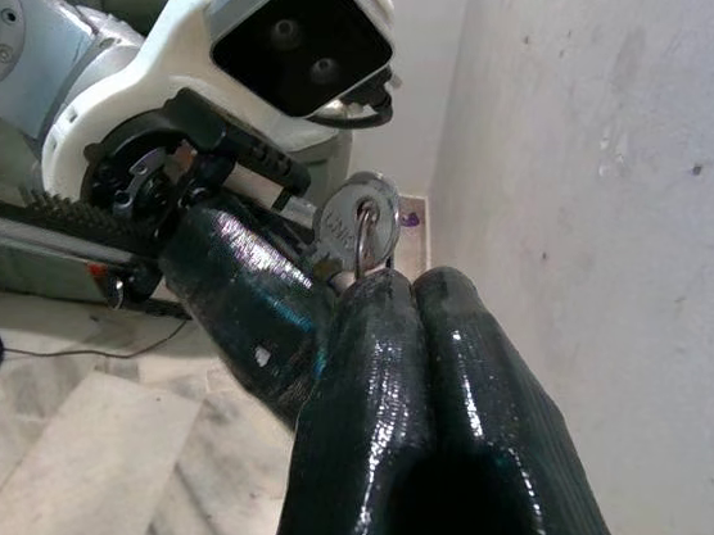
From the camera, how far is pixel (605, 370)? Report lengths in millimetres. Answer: 387 millimetres
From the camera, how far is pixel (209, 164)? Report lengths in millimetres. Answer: 130 millimetres
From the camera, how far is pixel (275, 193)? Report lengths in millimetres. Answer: 147 millimetres
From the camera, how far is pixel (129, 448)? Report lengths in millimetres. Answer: 1029 millimetres
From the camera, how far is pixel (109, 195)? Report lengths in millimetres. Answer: 138 millimetres
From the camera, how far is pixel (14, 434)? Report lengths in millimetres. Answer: 1029 millimetres
